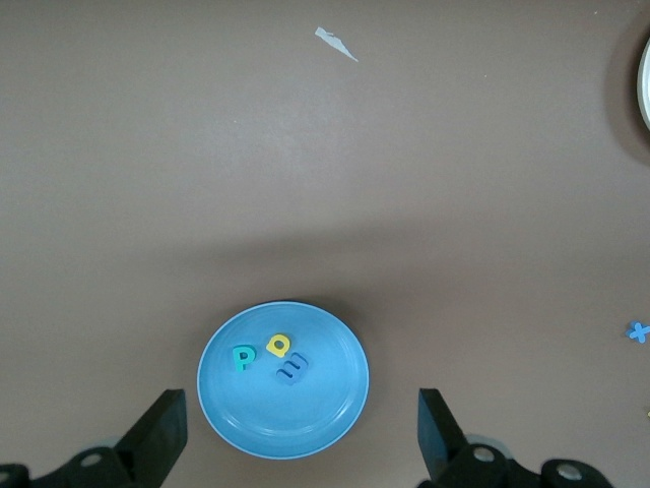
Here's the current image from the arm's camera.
1. How far is the spot at pixel (388, 223) from me, looking through this camera? Roughly is fine.
approx. 46 centimetres
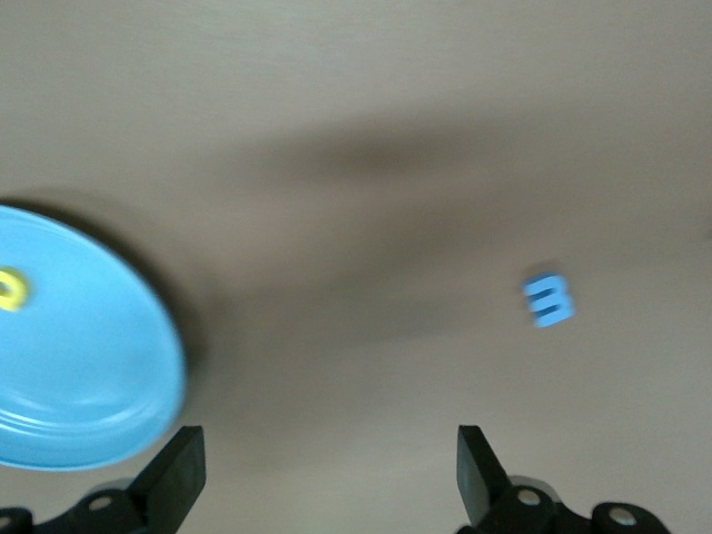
2. How far is the spot at pixel (269, 312) from me, looking through this camera? Roughly is fine.
approx. 29 centimetres
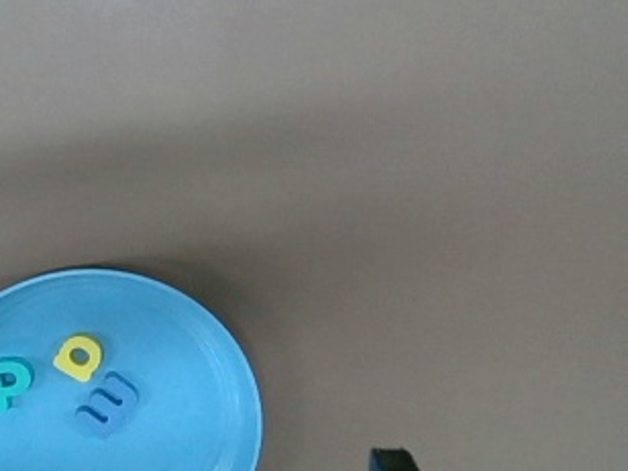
3. How far is the spot at pixel (237, 68) from me, looking through this camera? Roughly is fine.
approx. 44 centimetres
